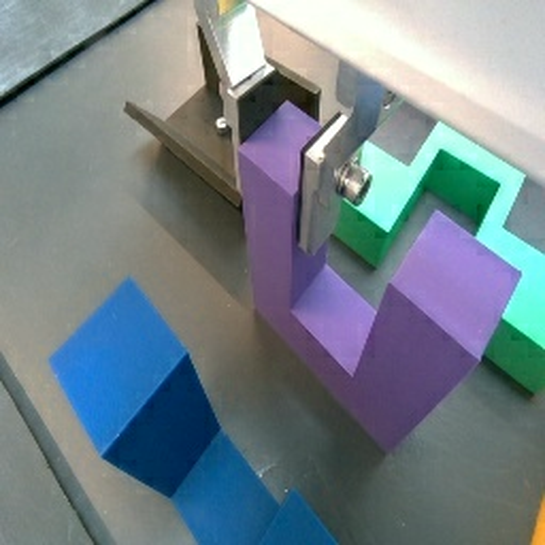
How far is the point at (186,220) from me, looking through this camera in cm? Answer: 24.8 centimeters
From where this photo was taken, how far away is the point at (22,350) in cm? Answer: 21.0 centimeters
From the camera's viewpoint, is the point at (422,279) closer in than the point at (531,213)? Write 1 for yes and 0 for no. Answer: 1
